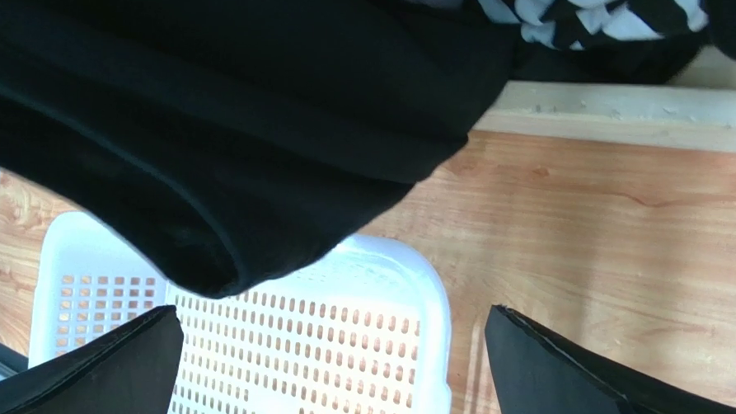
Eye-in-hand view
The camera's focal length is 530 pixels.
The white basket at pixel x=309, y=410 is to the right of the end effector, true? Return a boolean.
false
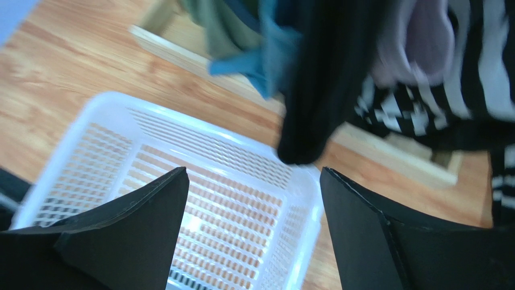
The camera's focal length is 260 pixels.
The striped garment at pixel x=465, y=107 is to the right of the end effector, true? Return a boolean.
true
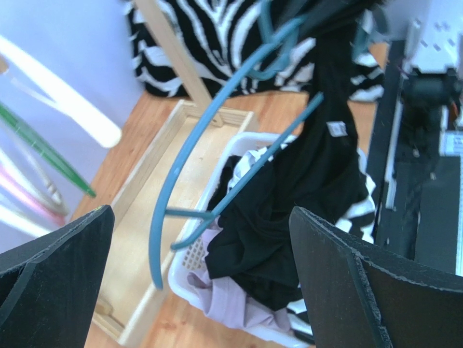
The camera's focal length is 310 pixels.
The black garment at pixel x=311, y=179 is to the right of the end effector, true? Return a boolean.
true
